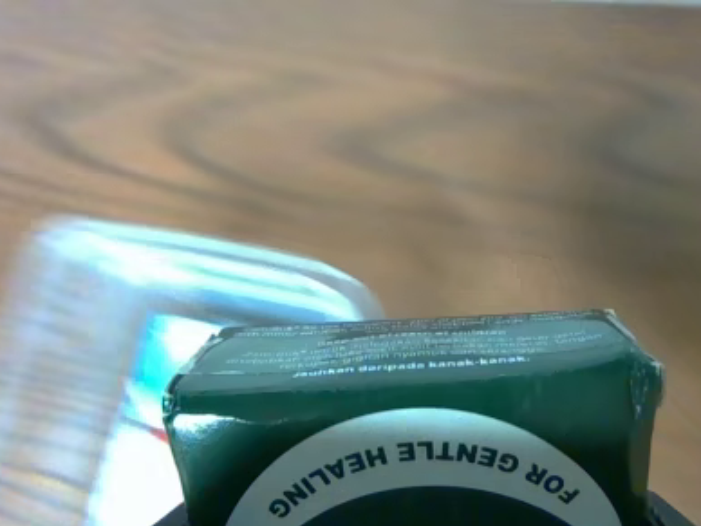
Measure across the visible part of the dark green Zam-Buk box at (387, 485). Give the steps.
Real span: about 5.7 cm
Opposite edges: (185, 492), (646, 478)
Span in pixels = sqrt((646 - 185)^2 + (492 - 478)^2) = 461 px
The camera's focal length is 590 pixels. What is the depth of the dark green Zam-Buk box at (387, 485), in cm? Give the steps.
Distance from the camera = focal length * real span / span in pixels = 590 * 5.7 / 461 = 7.3 cm
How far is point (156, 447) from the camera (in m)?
0.300
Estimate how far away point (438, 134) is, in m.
0.320
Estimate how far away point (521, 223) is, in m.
0.305
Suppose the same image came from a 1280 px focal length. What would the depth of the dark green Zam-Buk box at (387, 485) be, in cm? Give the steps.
Distance from the camera = focal length * real span / span in pixels = 1280 * 5.7 / 461 = 15.8 cm
